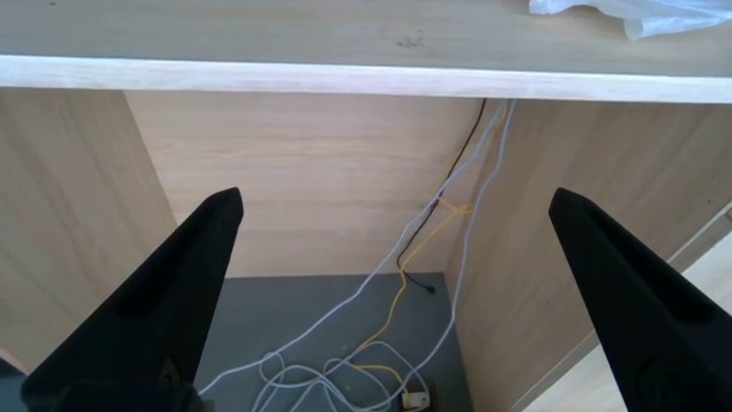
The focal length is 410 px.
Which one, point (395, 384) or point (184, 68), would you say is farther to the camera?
point (395, 384)

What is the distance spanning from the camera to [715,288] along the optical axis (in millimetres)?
450

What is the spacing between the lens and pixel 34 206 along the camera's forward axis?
521 mm

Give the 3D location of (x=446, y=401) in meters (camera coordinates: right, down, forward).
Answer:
(0.197, 0.488, 1.005)

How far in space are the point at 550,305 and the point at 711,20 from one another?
0.508 metres

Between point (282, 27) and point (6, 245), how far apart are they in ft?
1.498

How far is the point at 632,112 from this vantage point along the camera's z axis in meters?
0.507

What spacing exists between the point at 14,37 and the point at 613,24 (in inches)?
15.21

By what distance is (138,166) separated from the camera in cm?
79.0

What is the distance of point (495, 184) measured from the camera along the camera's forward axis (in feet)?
2.844

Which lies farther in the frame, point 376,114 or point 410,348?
point 410,348

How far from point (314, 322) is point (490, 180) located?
58.7 cm

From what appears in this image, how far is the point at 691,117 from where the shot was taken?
1.403 ft

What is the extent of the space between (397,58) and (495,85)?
64 mm

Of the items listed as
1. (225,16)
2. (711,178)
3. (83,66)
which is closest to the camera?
(83,66)

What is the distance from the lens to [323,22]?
0.262 metres

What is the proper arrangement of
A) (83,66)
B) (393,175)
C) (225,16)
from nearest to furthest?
(83,66) → (225,16) → (393,175)

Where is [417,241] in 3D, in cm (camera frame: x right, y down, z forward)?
(13.6, 9.9, 111.2)

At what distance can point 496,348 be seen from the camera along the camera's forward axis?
87.6 centimetres

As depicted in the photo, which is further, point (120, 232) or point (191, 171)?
point (191, 171)

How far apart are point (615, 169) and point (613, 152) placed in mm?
24

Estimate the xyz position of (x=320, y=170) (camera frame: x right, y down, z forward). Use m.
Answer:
(-0.103, -0.075, 0.909)

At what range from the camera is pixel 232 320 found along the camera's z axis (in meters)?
1.079
